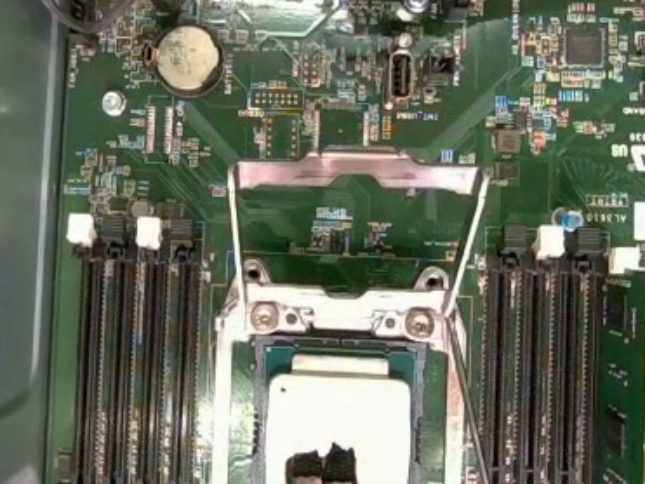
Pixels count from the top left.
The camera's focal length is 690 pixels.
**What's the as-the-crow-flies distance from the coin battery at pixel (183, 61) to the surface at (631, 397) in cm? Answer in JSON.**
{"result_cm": 15.8}

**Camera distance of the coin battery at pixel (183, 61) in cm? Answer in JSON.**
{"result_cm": 20.7}

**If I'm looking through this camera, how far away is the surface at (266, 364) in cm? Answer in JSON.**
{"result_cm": 21.0}

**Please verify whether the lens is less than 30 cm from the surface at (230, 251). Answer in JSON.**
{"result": true}

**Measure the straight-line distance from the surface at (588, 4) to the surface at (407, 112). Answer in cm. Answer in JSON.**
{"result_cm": 6.5}

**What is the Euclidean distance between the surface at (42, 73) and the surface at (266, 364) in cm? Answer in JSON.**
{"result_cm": 11.1}

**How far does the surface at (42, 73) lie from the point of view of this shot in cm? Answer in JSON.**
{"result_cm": 20.0}

